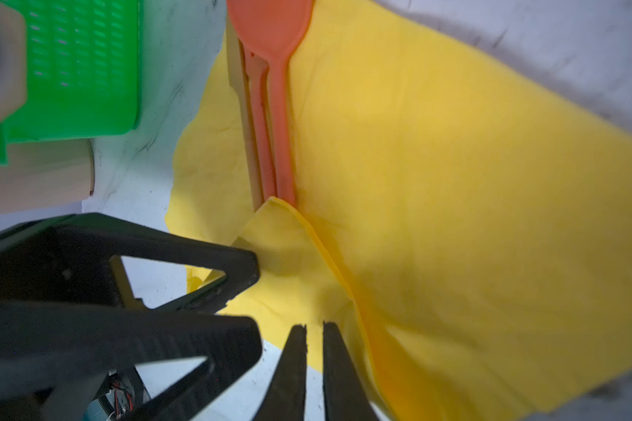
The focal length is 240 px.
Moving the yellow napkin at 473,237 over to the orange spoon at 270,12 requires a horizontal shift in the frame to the left.
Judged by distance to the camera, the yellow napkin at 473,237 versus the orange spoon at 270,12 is closer.
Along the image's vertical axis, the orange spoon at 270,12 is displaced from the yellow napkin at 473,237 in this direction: up.
